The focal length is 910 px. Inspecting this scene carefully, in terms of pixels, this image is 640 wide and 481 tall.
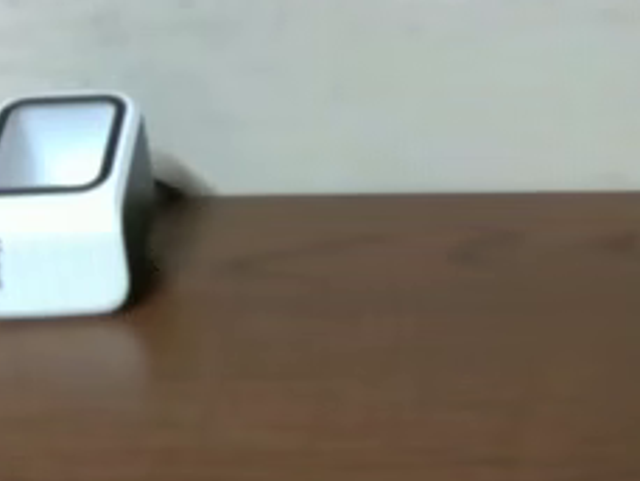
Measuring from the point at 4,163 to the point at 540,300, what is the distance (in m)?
0.296

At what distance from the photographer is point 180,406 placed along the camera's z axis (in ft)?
1.374

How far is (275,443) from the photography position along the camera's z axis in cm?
38.6

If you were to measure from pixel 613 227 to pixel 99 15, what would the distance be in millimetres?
345

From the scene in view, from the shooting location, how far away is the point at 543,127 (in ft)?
1.910

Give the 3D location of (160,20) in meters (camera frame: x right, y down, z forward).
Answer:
(-0.095, -0.134, 0.595)

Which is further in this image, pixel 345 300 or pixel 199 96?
pixel 199 96

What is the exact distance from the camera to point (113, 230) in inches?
18.93

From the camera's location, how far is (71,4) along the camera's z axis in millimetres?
600

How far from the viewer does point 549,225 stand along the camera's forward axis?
1.818 ft

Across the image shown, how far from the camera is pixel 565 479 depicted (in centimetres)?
34.5

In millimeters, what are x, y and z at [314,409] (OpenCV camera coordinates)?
(-1, 76, 406)

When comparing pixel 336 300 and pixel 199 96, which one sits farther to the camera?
pixel 199 96

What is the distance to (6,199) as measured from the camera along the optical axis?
48.7cm

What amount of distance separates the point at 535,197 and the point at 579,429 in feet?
0.819

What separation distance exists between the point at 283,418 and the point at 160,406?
0.059 meters

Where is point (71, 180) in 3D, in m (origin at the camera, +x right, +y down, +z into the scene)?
(-0.127, -0.030, 0.501)

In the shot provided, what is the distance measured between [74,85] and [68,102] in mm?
78

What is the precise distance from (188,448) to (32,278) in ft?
0.499

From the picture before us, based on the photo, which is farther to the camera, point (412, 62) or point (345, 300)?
point (412, 62)

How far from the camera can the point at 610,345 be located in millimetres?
427
